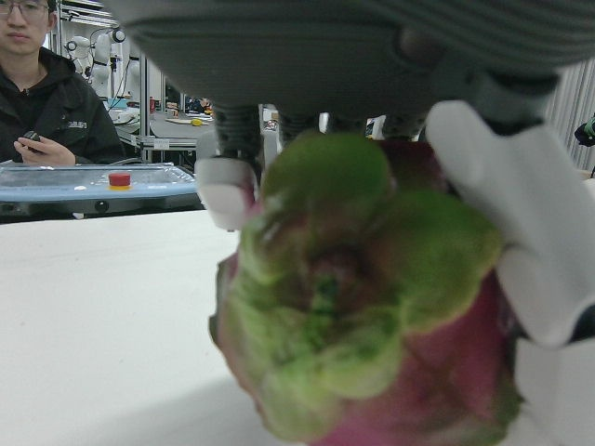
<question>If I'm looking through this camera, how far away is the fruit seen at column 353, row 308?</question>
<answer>about 8.4 centimeters</answer>
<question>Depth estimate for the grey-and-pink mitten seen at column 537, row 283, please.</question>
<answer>not visible</answer>
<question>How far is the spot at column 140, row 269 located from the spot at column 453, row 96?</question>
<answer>about 35.9 centimeters</answer>
